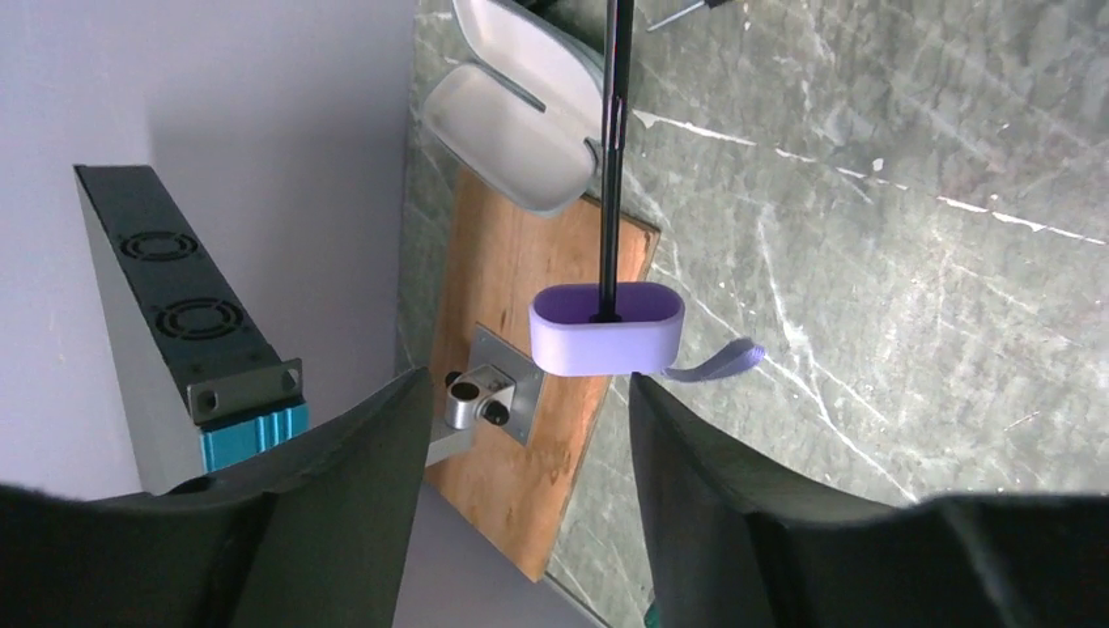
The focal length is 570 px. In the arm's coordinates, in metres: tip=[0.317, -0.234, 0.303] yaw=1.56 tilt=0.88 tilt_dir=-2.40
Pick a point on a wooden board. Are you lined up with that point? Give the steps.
Wooden board: at (518, 251)
Spot straight below the gripper: (832, 249)
Offset right in the picture ≈ -0.268 m
Offset up in the picture ≈ -0.032 m
Picture right, in the arm's axes = (cos(yaw), sin(yaw)) = (cos(1.56), sin(1.56)) = (0.011, 1.000)
Picture up, in the arm's axes = (-sin(yaw), cos(yaw)) = (-1.000, 0.011)
Move = offset right × picture right + offset up × picture up = -0.268 × (0.011, 1.000) + (-0.032) × (-1.000, 0.011) = (0.029, -0.268) m
New position = tip + move = (0.317, -0.234) + (0.029, -0.268) = (0.346, -0.502) m
Length of the move = √(0.029² + (-0.268)²) = 0.270 m
Lined up (within 0.02 m)? 0.270 ≥ 0.02, so no
